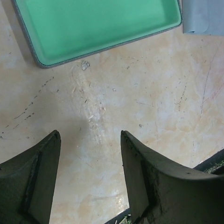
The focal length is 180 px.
Prompt: In this image, is the light blue cloth seen at (x=206, y=16) less than 50 cm from the tips of the fingers? Reply YES or NO.
Response: YES

